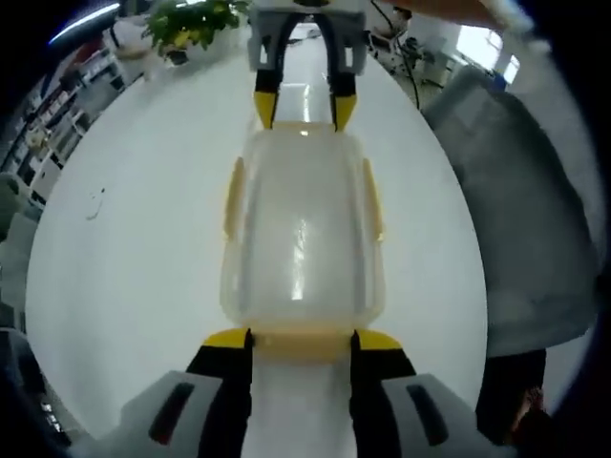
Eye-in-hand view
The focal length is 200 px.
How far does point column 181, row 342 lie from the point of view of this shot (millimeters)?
148 mm

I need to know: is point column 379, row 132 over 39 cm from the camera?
No

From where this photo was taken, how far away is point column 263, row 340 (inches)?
4.2 in

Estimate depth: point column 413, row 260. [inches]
7.0 in

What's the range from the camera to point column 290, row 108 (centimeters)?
27.2 cm

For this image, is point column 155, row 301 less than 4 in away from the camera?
No

